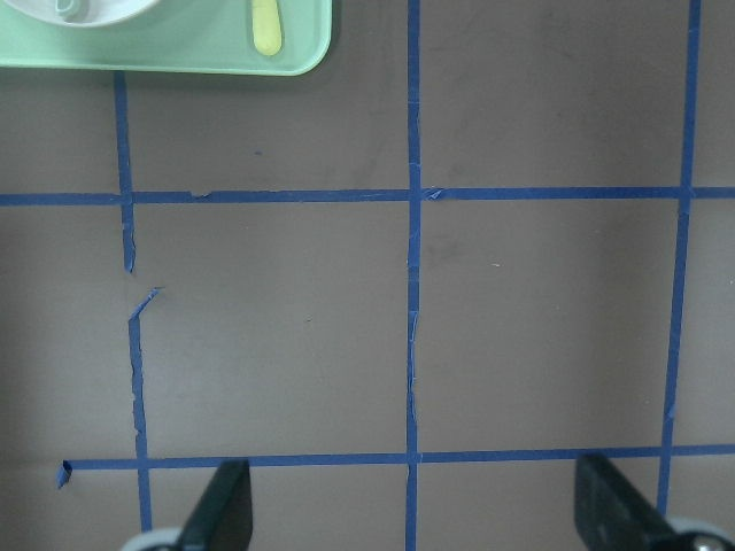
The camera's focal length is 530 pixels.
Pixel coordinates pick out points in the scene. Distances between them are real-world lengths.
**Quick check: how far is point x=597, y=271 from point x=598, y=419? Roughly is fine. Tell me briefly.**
Approximately 14 cm.

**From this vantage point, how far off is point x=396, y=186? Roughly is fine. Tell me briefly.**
The camera is 46 cm from point x=396, y=186.

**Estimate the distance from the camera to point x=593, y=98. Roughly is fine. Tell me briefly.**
It's about 46 cm away.

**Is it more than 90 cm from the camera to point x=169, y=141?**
No.

